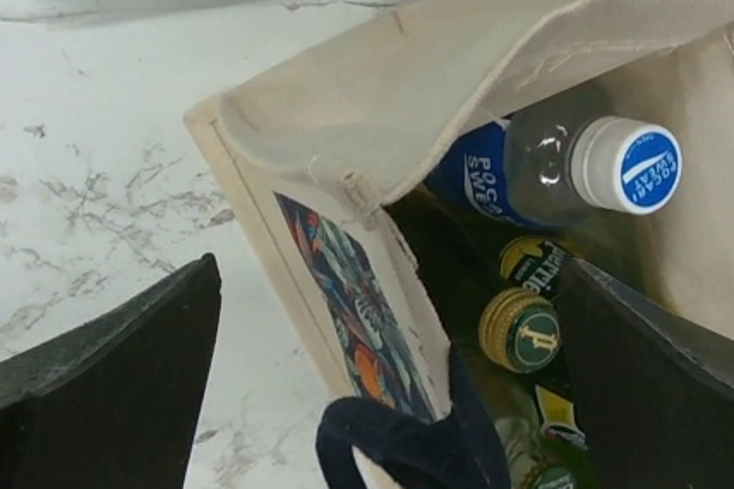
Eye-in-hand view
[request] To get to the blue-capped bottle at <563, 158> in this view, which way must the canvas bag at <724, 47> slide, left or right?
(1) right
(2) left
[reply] 2
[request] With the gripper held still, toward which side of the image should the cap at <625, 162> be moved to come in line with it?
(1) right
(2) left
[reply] 2
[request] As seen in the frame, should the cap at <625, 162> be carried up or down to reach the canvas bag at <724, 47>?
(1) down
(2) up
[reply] 2
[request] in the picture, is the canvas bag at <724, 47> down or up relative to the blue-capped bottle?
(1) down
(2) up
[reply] 2
